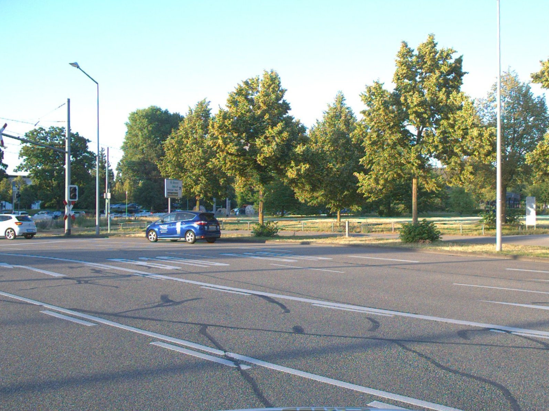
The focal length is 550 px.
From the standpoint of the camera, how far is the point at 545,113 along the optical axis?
30.1 meters

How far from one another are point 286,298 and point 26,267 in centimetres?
896

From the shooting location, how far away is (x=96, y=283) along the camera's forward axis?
1210cm

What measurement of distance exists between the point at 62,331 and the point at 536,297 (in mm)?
8234

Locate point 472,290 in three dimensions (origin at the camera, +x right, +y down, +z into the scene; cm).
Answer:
(405, 165, 1116)

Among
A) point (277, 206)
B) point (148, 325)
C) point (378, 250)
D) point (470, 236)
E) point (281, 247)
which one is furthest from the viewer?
point (277, 206)

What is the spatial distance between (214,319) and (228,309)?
85 cm

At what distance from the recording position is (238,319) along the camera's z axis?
26.2ft

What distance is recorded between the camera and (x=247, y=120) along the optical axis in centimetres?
3134

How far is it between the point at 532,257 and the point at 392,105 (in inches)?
365

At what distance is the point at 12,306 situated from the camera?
899cm

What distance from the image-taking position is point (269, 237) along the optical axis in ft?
106

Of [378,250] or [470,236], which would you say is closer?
[378,250]

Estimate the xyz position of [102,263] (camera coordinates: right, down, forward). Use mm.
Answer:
(-5048, 1637, 16479)

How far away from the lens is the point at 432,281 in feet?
41.8

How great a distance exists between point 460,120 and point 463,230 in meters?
11.2

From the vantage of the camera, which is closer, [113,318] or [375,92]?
[113,318]

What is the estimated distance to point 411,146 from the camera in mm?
25586

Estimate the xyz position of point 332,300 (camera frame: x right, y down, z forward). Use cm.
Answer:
(103, 161, 980)

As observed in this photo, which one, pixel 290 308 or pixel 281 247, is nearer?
pixel 290 308

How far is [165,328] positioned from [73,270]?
802 centimetres

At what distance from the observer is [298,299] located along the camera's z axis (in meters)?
9.91

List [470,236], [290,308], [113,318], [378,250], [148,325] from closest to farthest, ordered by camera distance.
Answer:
1. [148,325]
2. [113,318]
3. [290,308]
4. [378,250]
5. [470,236]
